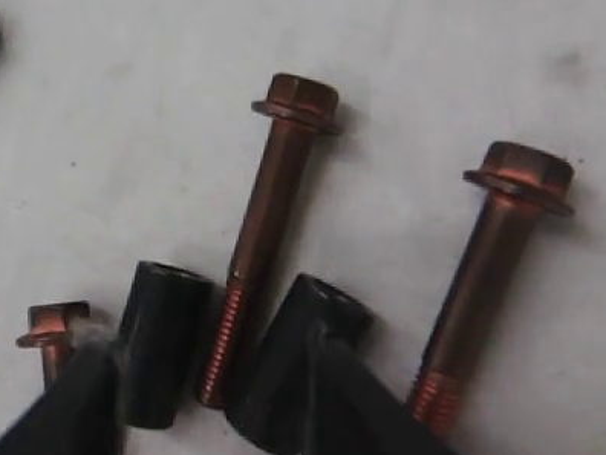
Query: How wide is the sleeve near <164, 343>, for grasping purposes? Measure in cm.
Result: 1.8 cm.
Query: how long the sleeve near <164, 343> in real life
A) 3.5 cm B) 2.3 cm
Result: A) 3.5 cm
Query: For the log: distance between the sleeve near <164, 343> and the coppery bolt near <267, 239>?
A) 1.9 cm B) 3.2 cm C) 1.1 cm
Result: B) 3.2 cm
